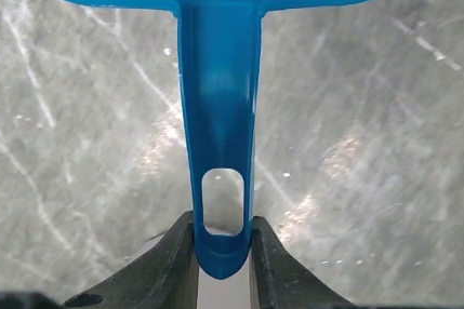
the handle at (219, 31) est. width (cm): 1.8
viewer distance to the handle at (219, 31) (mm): 107
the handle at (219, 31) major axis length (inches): 3.2
